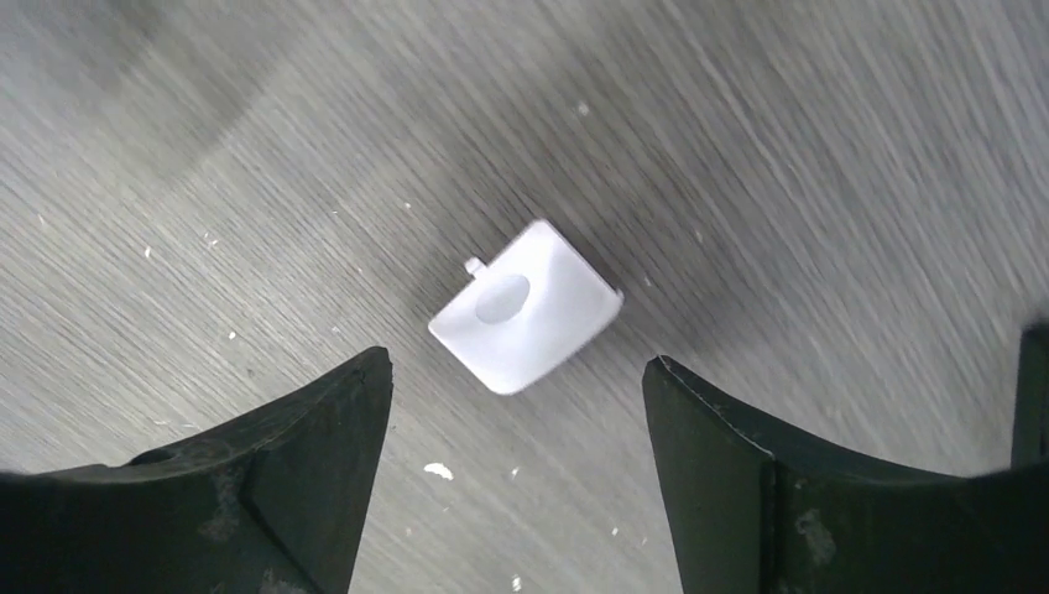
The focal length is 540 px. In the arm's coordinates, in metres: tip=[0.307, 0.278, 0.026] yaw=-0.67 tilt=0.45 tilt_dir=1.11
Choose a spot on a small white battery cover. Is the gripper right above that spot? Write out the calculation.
Small white battery cover: pixel (526, 324)
Going straight down, the gripper lands at: (520, 342)
Error right in the picture ≈ 0.002 m
Error up in the picture ≈ 0.005 m
Picture right, in the arm's axes = (cos(yaw), sin(yaw)) = (cos(-0.67), sin(-0.67)) = (0.784, -0.621)
Picture up, in the arm's axes = (-sin(yaw), cos(yaw)) = (0.621, 0.784)
Move = error right · picture right + error up · picture up = 0.002 · (0.784, -0.621) + 0.005 · (0.621, 0.784) = (0.005, 0.003) m
Goal = tip + move = (0.307, 0.278) + (0.005, 0.003) = (0.312, 0.281) m
Length of the move = √(0.005² + 0.003²) = 0.006 m
Lined up (within 0.02 m)? 0.006 < 0.02, so yes
